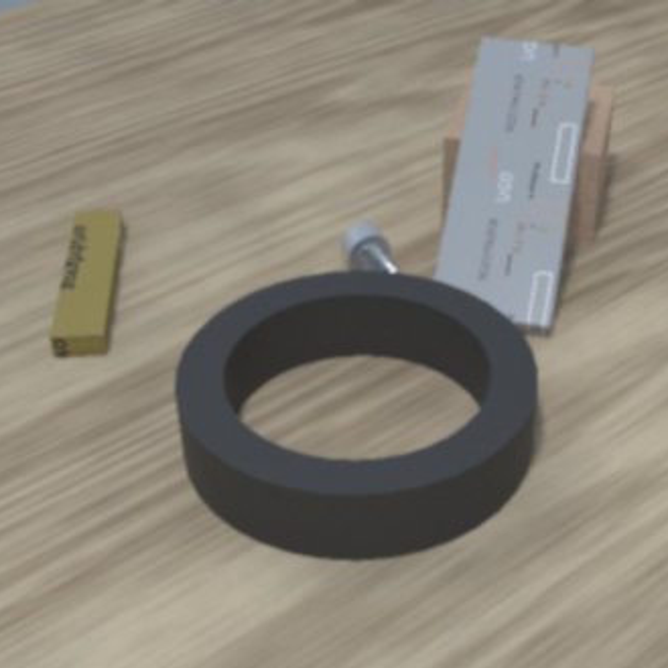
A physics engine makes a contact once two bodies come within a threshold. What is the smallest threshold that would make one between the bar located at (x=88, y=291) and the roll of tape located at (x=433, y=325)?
Approx. 4 cm
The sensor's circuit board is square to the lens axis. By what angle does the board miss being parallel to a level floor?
Approx. 54 deg
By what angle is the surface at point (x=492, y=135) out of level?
Approx. 32 deg
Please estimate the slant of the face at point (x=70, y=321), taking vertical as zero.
Approx. 90 deg
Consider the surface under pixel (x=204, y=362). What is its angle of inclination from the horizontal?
Approx. 0 deg
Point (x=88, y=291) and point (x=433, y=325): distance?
Approx. 12 cm
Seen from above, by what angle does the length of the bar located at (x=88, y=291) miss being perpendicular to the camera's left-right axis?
Approx. 1 deg
